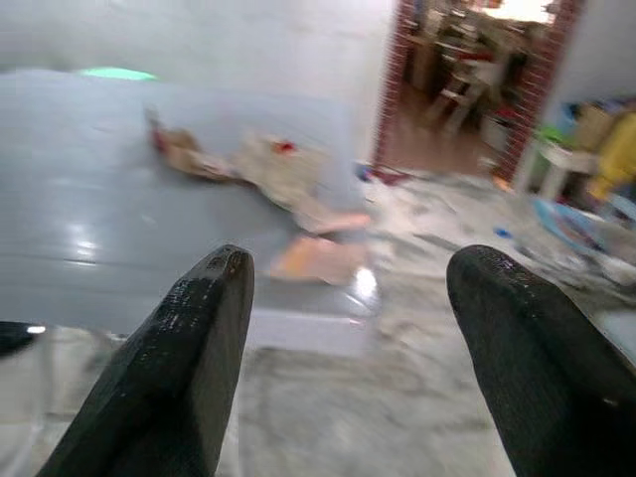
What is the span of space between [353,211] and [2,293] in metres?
0.312

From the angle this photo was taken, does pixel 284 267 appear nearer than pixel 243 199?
Yes

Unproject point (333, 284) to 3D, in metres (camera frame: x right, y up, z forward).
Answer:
(0.012, -0.042, 0.330)

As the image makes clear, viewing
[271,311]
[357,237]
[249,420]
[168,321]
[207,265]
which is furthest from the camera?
[249,420]

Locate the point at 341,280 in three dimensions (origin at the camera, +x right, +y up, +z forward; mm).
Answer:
(18, -39, 336)

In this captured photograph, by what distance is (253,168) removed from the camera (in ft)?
1.387

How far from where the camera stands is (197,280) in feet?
0.250

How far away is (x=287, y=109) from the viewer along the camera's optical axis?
32.89 inches

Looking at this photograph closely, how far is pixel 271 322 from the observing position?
29.6 centimetres

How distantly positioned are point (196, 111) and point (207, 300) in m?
0.780

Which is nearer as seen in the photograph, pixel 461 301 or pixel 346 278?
pixel 461 301

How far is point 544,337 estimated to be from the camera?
0.210ft

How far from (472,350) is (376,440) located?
980mm

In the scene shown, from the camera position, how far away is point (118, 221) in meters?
0.381

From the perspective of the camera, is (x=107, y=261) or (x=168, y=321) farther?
(x=107, y=261)

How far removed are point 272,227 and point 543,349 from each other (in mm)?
336

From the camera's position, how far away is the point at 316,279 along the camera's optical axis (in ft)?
1.076

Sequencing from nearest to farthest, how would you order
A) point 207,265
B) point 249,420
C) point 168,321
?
1. point 168,321
2. point 207,265
3. point 249,420

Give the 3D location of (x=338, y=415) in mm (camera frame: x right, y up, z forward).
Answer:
(48, -455, 1003)

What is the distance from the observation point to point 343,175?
0.535 m

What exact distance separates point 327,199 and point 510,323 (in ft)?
1.286

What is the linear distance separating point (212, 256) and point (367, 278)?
0.264m

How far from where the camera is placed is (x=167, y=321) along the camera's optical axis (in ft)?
0.206
